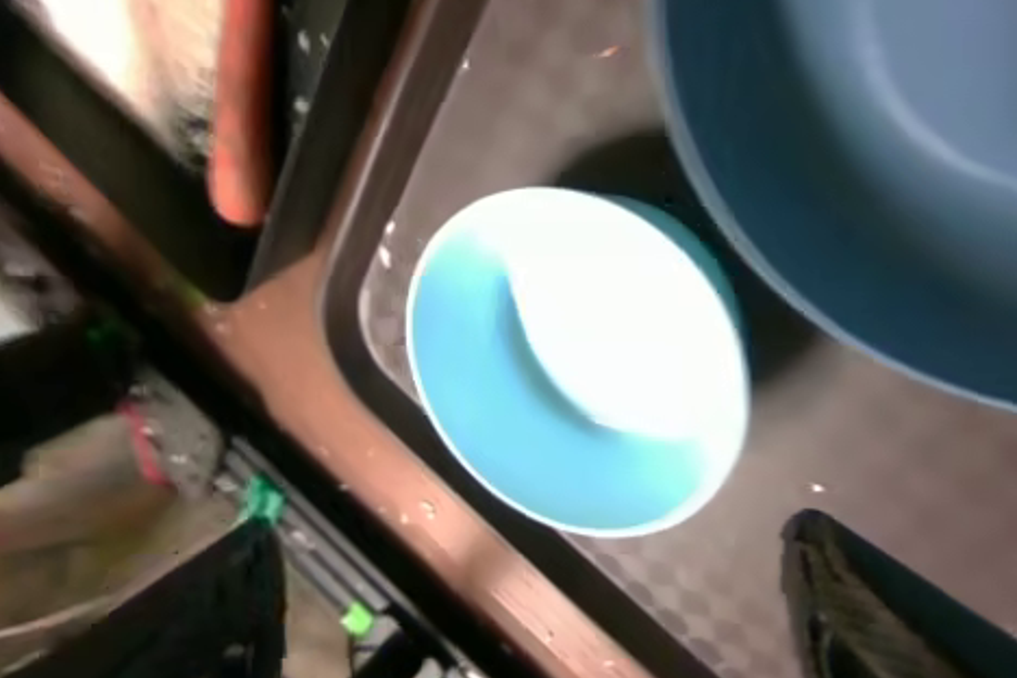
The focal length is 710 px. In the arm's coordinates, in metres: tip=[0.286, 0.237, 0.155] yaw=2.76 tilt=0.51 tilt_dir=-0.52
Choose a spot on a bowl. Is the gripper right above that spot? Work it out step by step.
Bowl: at (581, 366)
Going straight down, the gripper lands at: (735, 307)
Gap right in the picture: about -0.063 m
Gap up in the picture: about -0.049 m
Picture right, in the arm's axes = (cos(yaw), sin(yaw)) = (cos(2.76), sin(2.76)) = (-0.928, 0.372)
Picture up, in the arm's axes = (-sin(yaw), cos(yaw)) = (-0.372, -0.928)
Move = gap right * picture right + gap up * picture up = -0.063 * (-0.928, 0.372) + (-0.049) * (-0.372, -0.928) = (0.077, 0.022) m
Goal = tip + move = (0.286, 0.237) + (0.077, 0.022) = (0.363, 0.259) m
Length of the move = sqrt(0.077^2 + 0.022^2) = 0.080 m
Lined up (within 0.02 m)? 0.080 >= 0.02, so no
